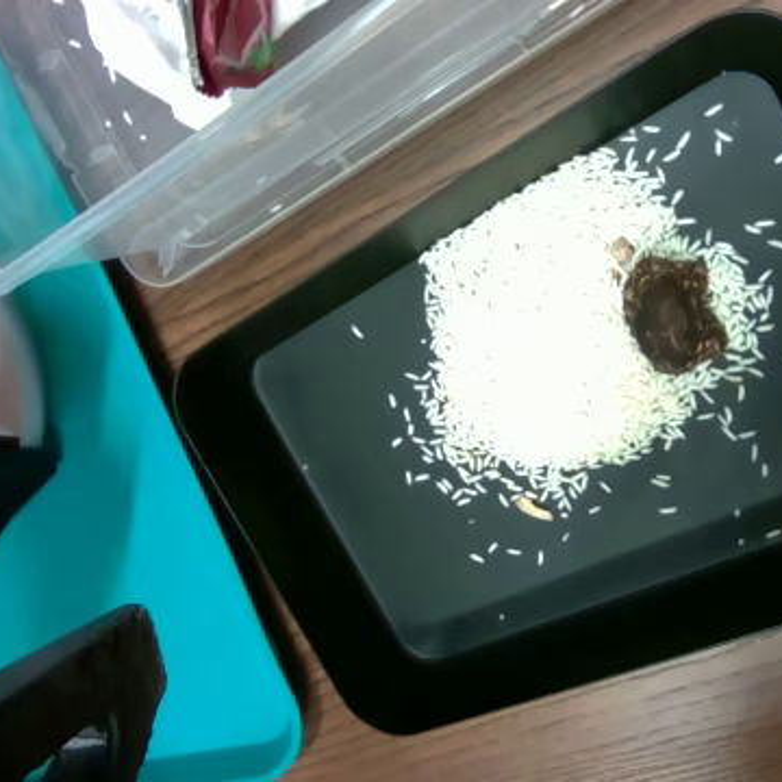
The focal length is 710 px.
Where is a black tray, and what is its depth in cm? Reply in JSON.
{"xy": [448, 637], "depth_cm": 33.1}
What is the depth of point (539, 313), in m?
0.28
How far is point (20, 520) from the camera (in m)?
0.40
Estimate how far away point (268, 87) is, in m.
0.19
